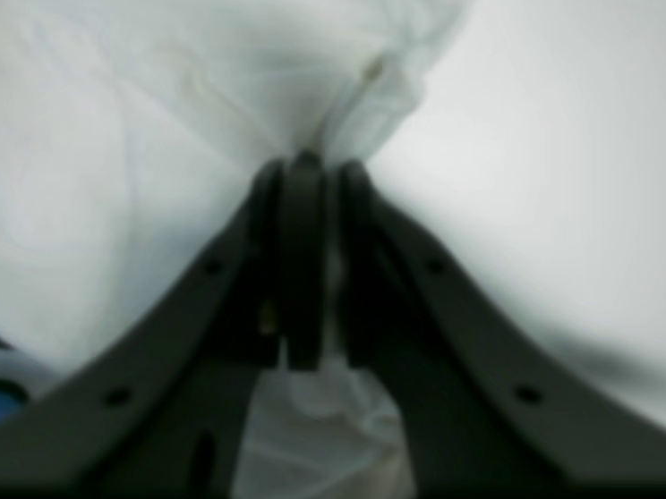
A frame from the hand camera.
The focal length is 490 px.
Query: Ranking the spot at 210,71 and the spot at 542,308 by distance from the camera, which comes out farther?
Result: spot at 542,308
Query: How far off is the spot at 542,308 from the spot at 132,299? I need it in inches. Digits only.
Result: 4.6
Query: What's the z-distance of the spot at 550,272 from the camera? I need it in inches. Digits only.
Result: 5.6
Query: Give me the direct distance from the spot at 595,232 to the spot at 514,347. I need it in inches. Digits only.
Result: 3.5
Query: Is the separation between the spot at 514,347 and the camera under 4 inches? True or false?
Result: True
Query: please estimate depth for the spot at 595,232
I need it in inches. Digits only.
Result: 5.5
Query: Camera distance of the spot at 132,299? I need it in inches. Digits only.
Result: 5.2
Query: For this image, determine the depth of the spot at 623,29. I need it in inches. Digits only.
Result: 4.9
